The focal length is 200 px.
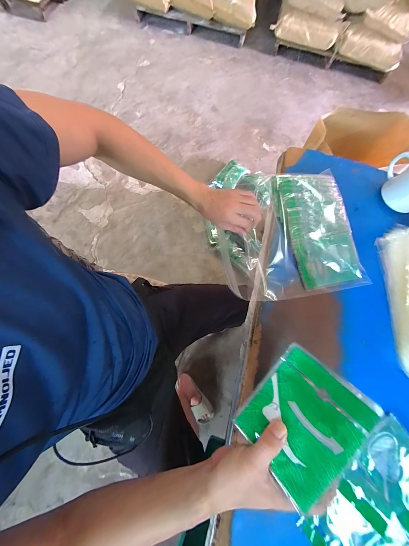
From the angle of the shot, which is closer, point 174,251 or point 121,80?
point 174,251

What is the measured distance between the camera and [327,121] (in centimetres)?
72.4

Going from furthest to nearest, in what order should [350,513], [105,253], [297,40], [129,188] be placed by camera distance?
[297,40] > [129,188] > [105,253] > [350,513]

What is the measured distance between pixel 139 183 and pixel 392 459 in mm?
1586

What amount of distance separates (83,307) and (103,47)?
2.398 metres

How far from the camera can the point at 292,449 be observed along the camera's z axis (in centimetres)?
22.7

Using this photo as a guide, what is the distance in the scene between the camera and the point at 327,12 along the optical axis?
4.558 feet

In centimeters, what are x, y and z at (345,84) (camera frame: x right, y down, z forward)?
(115.5, -153.7, 159.7)

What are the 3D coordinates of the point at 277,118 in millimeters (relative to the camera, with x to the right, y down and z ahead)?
(578, -1213, 1536)

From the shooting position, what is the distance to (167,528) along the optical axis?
0.238 m

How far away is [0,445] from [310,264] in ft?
1.720

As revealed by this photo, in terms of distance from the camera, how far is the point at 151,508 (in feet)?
0.824

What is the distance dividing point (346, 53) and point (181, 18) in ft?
4.520

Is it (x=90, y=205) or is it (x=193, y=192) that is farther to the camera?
(x=90, y=205)

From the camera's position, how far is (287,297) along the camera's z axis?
16.23 inches

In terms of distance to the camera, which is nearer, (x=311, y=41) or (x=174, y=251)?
(x=174, y=251)

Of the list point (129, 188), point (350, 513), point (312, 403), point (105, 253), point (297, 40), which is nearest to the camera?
point (312, 403)

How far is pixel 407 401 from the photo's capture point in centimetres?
37.6

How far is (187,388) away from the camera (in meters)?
0.918

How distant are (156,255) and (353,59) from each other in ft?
7.377

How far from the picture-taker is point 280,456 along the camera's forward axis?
0.754 feet

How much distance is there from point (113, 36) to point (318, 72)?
1.734m

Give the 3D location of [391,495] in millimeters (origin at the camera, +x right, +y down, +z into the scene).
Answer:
(319, 378, 333)
